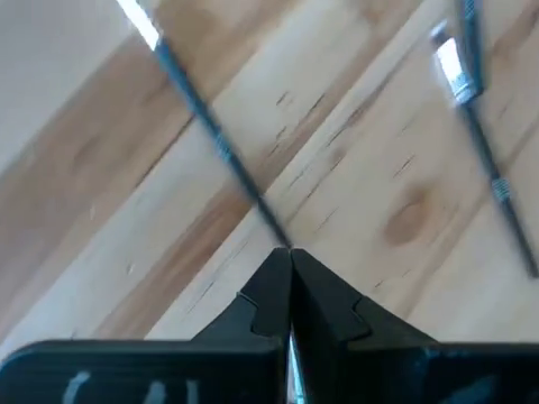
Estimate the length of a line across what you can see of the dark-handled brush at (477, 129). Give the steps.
Physical span ~ 14.4 cm
Opposite edges: (437, 28), (537, 277)
Apparent span = sqrt((537 - 437)**2 + (277 - 28)**2) = 268 px
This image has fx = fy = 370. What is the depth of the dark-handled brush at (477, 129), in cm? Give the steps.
Distance from the camera = focal length * physical span / apparent span = 370 * 14.4 / 268 = 19.9 cm
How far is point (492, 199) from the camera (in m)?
0.19
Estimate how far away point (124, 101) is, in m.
0.15
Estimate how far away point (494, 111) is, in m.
0.19
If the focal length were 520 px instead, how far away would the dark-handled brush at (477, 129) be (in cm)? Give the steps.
Distance from the camera = focal length * physical span / apparent span = 520 * 14.4 / 268 = 27.9 cm
